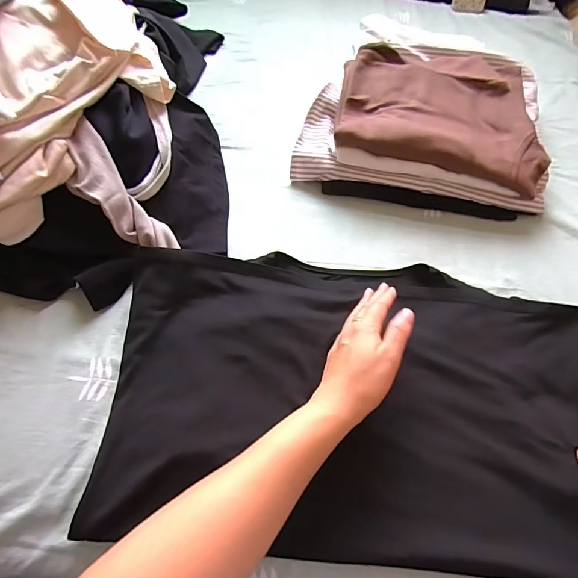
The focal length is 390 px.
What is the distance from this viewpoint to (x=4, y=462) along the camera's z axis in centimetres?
36.0

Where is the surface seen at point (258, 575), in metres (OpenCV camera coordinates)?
(-0.026, 0.242, 0.332)

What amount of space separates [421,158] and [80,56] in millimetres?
439

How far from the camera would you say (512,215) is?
0.552 metres

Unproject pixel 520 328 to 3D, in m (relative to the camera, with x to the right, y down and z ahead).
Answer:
(0.256, 0.044, 0.435)

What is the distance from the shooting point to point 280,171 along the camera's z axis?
585 mm

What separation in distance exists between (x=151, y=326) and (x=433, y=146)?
1.367ft

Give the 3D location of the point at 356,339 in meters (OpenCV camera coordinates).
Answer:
(0.061, 0.046, 0.355)

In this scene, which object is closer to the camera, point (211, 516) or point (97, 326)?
point (211, 516)

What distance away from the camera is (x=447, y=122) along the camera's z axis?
55.7 cm

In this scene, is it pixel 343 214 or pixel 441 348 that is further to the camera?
pixel 343 214

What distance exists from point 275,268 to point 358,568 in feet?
1.010

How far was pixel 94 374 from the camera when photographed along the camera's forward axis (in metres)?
0.400

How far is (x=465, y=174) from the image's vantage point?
538mm

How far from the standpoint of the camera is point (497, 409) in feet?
1.291

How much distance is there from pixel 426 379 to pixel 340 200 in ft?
0.904

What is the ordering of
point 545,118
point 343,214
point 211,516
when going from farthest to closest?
1. point 545,118
2. point 343,214
3. point 211,516

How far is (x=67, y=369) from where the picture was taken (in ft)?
1.329

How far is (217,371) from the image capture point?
1.284 feet

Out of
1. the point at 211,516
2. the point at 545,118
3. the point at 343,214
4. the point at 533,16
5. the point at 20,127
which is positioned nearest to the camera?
the point at 211,516

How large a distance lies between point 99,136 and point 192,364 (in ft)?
0.950

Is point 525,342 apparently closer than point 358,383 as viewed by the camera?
No

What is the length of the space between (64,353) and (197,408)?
16.0 cm
